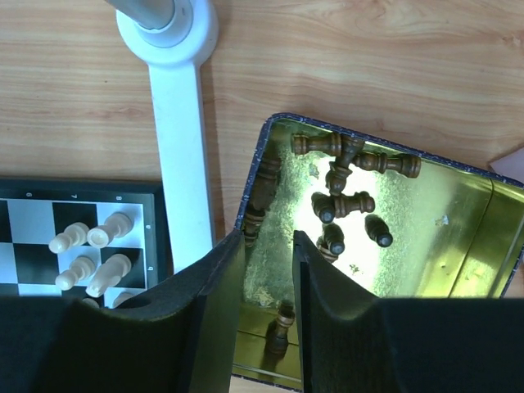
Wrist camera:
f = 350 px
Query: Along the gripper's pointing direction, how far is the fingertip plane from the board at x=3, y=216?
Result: 6.5 cm
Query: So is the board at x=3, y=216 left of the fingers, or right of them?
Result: left
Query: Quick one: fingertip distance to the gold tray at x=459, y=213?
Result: 17.3 cm
